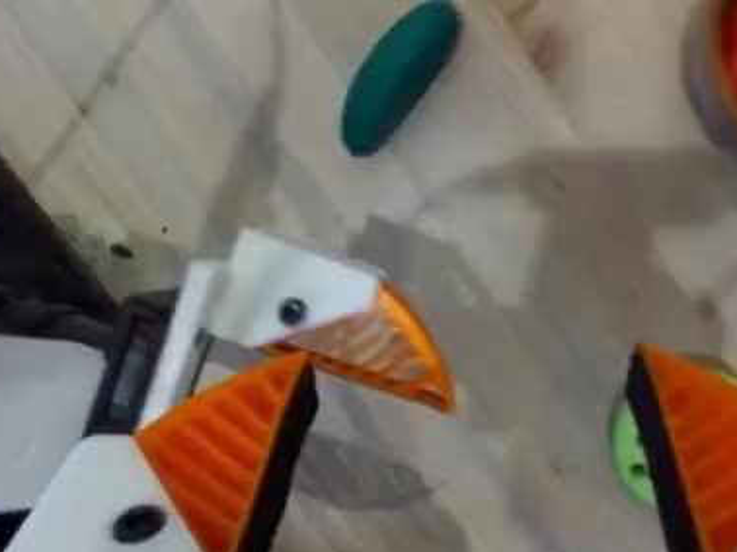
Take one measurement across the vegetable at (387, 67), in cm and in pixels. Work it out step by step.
True span ≈ 3.3 cm
Edges: (369, 53), (421, 94)
Apparent span = sqrt((421 - 369)^2 + (94 - 53)^2) = 66 px
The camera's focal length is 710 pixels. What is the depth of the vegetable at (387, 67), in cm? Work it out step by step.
Distance from the camera = focal length * true span / apparent span = 710 * 3.3 / 66 = 35.5 cm
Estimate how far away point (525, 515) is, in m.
0.447
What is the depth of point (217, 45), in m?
0.404
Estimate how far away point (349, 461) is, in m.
0.453
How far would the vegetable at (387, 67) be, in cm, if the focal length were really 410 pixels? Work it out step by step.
Distance from the camera = focal length * true span / apparent span = 410 * 3.3 / 66 = 20.5 cm
